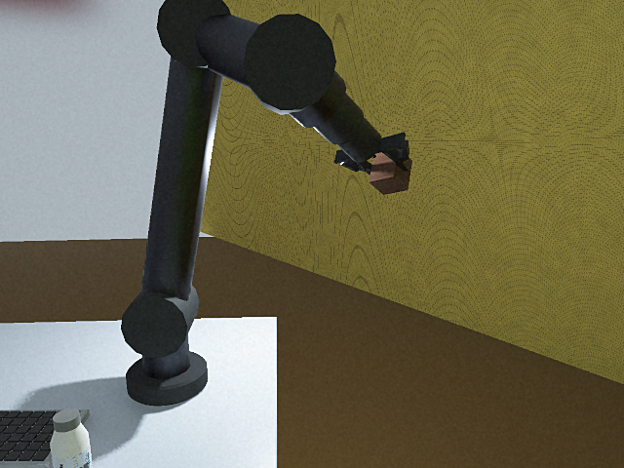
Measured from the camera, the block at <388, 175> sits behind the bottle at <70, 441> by 0.20 meters.
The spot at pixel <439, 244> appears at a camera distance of 2.70 meters.
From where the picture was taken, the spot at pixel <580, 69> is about 2.02 meters away.
